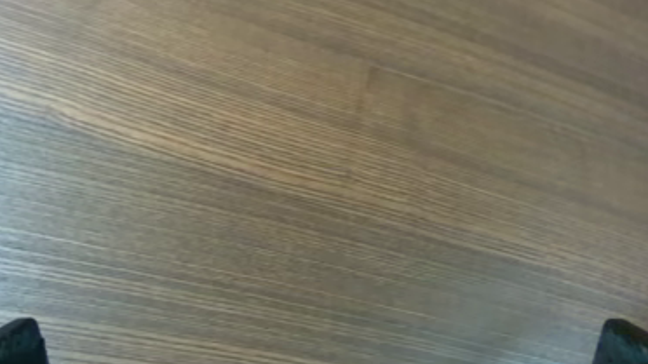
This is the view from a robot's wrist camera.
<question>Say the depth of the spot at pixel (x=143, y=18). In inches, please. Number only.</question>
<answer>12.6</answer>
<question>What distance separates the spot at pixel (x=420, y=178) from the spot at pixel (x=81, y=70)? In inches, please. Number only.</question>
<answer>8.0</answer>
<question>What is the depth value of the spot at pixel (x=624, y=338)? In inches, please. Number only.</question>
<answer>3.4</answer>
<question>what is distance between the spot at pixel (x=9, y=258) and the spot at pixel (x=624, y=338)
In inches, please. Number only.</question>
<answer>10.0</answer>
